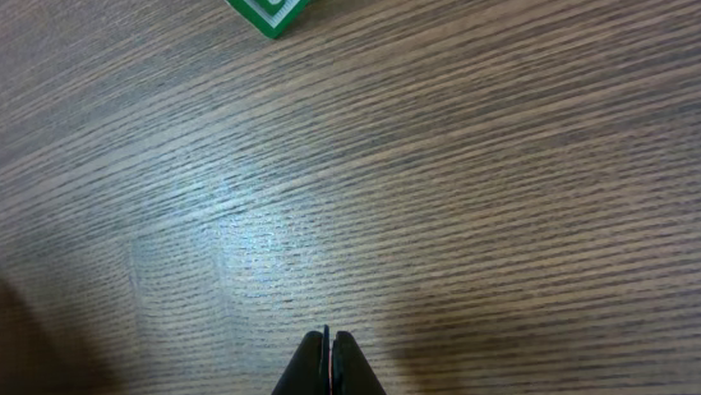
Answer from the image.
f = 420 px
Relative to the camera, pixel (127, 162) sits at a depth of 148 millimetres.
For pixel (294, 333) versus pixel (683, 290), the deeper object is pixel (294, 333).
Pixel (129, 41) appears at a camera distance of 149 millimetres.
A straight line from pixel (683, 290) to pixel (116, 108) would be 182 millimetres long.
